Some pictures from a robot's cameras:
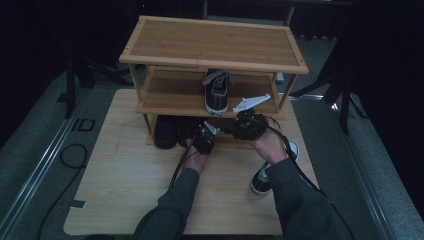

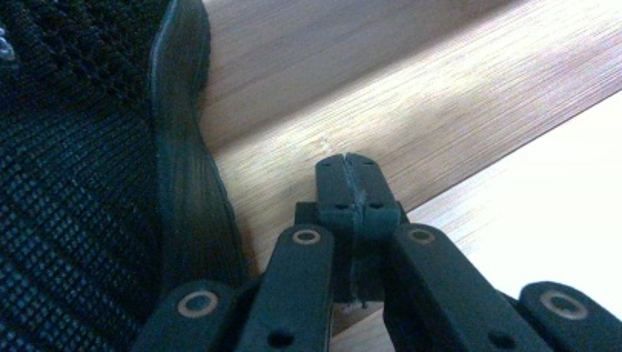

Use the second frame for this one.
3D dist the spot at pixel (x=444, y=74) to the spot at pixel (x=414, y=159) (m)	0.043
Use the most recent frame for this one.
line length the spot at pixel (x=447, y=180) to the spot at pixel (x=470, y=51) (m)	0.063
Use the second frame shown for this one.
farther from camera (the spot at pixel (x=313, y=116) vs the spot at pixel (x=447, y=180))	spot at pixel (x=313, y=116)
